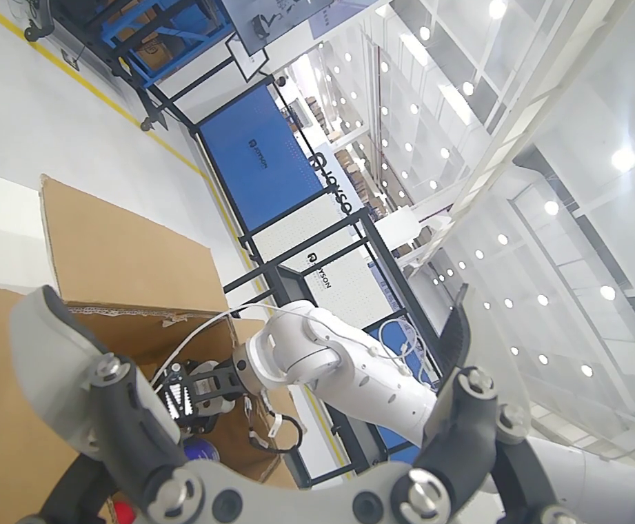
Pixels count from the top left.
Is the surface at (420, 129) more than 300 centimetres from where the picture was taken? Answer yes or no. Yes.
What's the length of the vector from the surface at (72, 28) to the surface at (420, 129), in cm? It comes to 512.9 centimetres.
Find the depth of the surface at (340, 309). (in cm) The surface at (340, 309) sits about 316.5 centimetres away.
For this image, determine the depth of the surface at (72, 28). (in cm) Its depth is about 193.1 centimetres.
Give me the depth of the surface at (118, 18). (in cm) Estimated at 235.5 centimetres.
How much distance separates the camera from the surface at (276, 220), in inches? It's 131.6 inches away.
